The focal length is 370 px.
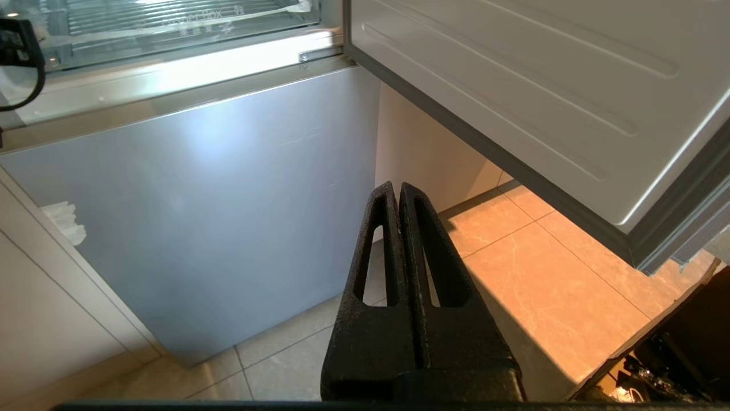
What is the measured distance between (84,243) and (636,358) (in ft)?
4.454

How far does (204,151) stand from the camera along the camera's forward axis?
64.5 cm

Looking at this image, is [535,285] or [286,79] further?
[535,285]

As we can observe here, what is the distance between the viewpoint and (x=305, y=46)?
69.0 centimetres

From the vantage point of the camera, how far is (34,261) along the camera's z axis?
704mm

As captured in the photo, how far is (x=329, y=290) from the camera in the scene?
116.6cm

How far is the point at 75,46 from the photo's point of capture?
0.551 metres

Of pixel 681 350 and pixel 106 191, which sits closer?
pixel 106 191

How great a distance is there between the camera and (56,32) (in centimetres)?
54.4

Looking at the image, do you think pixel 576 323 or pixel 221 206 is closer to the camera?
pixel 221 206

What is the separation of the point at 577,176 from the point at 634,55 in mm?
124

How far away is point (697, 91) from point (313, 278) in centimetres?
94.8

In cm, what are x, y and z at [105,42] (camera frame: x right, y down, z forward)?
(-40.4, -25.1, 57.0)

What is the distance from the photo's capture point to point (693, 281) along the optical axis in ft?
4.300

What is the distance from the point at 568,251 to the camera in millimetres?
1388

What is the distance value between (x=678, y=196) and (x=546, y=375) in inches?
38.06

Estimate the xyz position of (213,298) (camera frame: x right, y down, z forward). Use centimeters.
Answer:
(-37.5, 23.1, 90.6)

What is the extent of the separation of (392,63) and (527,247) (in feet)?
3.518

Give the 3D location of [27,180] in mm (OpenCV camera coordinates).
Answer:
(-489, -35, 531)

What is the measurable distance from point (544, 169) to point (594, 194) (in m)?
0.058

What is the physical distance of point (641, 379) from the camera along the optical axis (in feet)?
3.291
